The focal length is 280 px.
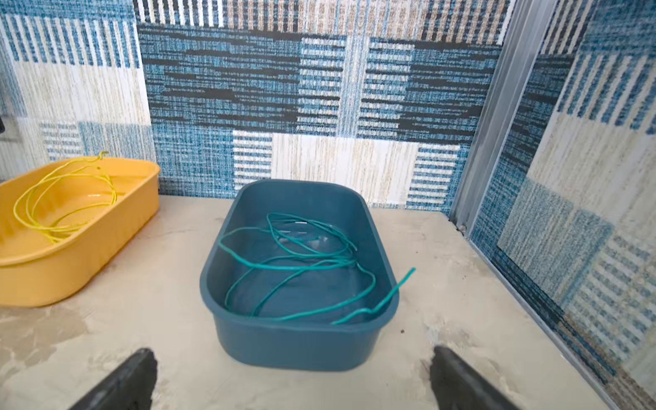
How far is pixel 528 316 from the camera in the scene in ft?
1.10

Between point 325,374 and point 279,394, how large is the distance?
0.04 m

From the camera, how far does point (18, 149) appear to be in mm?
446

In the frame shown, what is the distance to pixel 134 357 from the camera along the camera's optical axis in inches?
3.13

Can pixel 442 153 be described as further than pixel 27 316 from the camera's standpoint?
Yes

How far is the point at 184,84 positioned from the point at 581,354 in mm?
622

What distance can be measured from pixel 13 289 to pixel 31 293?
0.01 metres

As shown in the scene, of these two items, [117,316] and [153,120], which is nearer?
[117,316]

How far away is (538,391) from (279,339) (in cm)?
22.5

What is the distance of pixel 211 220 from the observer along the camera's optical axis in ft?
1.36

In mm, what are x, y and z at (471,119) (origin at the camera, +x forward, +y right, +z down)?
(504, 233, -132)

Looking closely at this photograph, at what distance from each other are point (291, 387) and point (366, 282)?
0.394ft

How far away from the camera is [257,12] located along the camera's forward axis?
0.41m

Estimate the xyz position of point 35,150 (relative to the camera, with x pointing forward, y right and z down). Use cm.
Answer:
(45.1, -53.0, -9.2)

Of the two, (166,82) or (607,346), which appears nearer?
(607,346)

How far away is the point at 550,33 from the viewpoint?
0.41 m

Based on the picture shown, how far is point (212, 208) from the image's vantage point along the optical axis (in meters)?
0.44

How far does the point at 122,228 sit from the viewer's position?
0.32 m

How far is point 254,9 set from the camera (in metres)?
0.41

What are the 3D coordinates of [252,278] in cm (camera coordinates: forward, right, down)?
(31.6, -8.8, 7.9)

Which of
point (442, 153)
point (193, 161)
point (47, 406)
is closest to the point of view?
point (47, 406)

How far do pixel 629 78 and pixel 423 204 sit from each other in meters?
0.29

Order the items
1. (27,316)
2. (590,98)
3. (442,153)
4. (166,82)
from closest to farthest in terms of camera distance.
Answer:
(27,316) → (590,98) → (166,82) → (442,153)
